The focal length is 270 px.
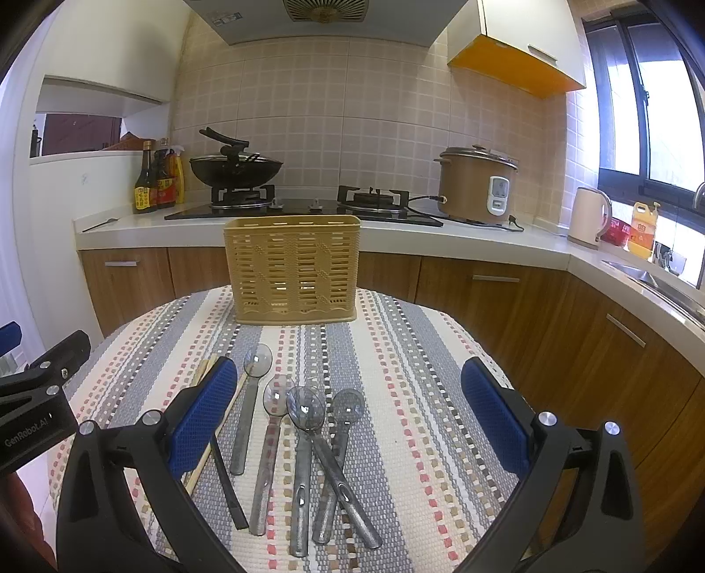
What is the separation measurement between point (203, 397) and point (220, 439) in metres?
0.171

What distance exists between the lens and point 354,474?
183 millimetres

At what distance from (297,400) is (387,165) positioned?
3.266 feet

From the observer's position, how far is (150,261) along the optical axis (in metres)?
0.543

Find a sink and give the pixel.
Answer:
(653, 282)

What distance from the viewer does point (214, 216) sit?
0.596 metres

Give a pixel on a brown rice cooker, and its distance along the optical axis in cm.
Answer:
(479,185), 72.9 cm

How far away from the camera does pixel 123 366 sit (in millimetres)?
254

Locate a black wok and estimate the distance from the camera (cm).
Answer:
[236, 169], 64.5 cm

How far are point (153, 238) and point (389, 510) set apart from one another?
0.673 m

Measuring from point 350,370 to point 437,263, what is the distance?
0.368 meters

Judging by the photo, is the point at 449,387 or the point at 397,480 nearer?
the point at 397,480

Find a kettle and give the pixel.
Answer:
(589, 218)

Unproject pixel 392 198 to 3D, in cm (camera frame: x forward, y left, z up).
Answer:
(79.8, -12.2, 27.0)

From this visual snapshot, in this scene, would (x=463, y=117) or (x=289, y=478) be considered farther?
(x=463, y=117)

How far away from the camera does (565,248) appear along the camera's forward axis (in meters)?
0.620

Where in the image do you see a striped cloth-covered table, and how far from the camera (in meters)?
[419,397], 0.265 meters

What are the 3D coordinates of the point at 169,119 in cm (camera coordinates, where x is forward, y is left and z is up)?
(84.7, 82.5, 75.7)

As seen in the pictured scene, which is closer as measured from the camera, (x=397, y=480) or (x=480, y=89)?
(x=397, y=480)

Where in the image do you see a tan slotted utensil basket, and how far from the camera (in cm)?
[292, 274], 35.3 cm

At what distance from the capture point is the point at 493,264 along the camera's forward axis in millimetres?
580

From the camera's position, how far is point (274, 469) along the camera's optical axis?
0.180 meters

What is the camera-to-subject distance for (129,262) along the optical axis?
532mm
